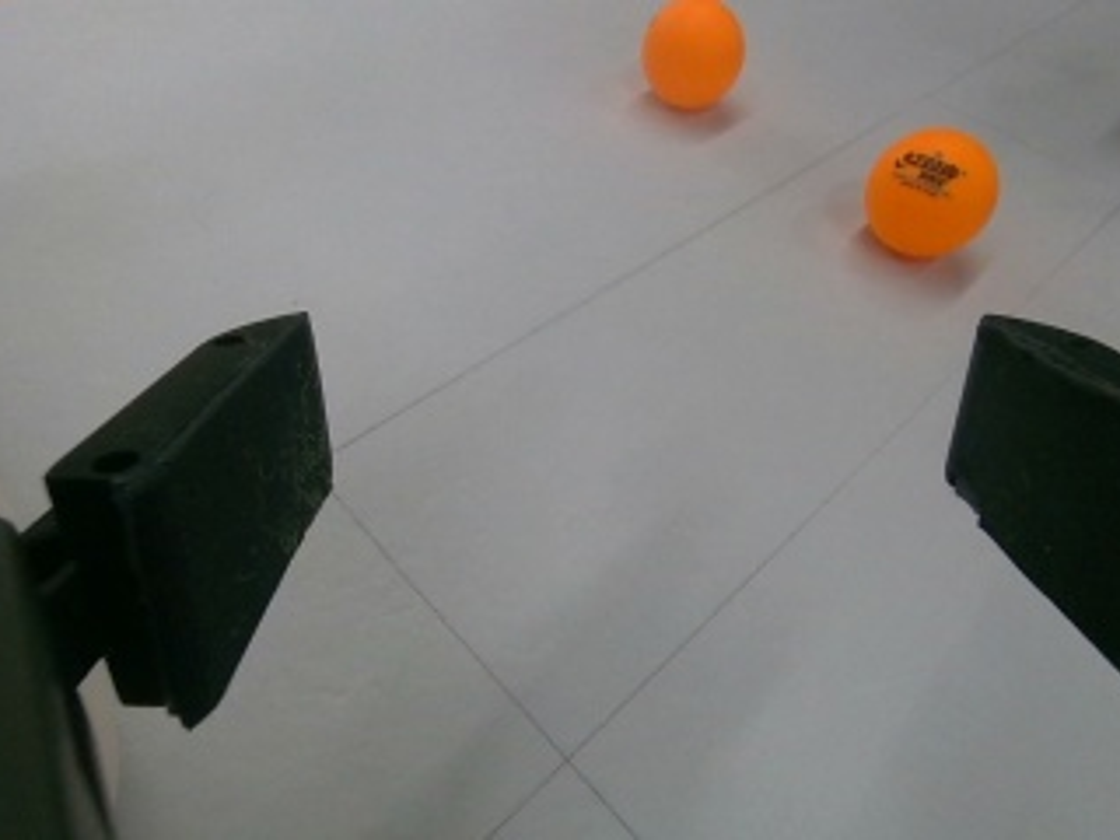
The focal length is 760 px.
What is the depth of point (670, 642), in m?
0.161
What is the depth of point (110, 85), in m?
0.286
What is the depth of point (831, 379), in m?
0.216
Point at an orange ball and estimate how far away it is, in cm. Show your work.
Pixel: (932, 176)
Endpoints: (889, 150), (975, 237)
Span in pixels = √((975 - 889)² + (237 - 150)²) = 122 px
Real span ≈ 3.8 cm
Distance from the camera = focal length · real span / span in pixels = 760 · 3.8 / 122 = 23.7 cm
